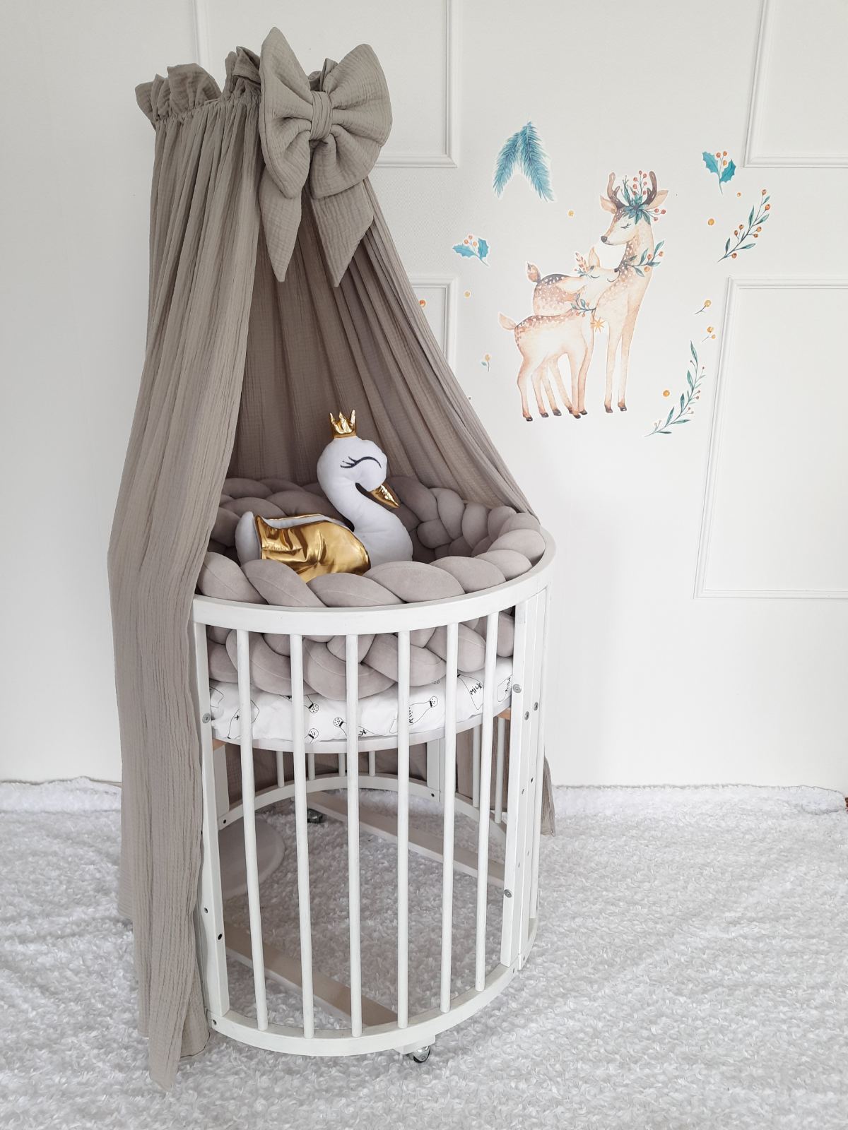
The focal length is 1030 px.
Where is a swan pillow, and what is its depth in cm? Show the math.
Pixel: (331, 536)
Edges: (242, 563), (387, 472)
Size in pixels = sqrt((387 - 242)^2 + (563 - 472)^2) = 171 px
Actual size ≈ 31.9 cm
Depth = focal length * actual size / size in pixels = 1030 * 31.9 / 171 = 192.1 cm
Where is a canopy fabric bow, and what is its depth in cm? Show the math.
Pixel: (320, 150)
Edges: (329, 59), (333, 285)
Size in pixels = sqrt((333 - 329)^2 + (285 - 59)^2) = 226 px
Actual size ≈ 36.7 cm
Depth = focal length * actual size / size in pixels = 1030 * 36.7 / 226 = 167.3 cm
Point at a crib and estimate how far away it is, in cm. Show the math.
Pixel: (350, 811)
Edges: (301, 1054), (545, 534)
Size in pixels = sqrt((545 - 301)^2 + (1054 - 534)^2) = 574 px
Actual size ≈ 97.8 cm
Depth = focal length * actual size / size in pixels = 1030 * 97.8 / 574 = 175.5 cm
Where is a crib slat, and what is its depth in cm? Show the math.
Pixel: (249, 815)
Edges: (242, 628), (259, 1028)
Size in pixels = sqrt((259 - 242)^2 + (1028 - 628)^2) = 400 px
Actual size ≈ 65.2 cm
Depth = focal length * actual size / size in pixels = 1030 * 65.2 / 400 = 167.9 cm
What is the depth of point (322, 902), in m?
2.171
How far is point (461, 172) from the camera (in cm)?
216.7
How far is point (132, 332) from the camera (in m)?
2.278
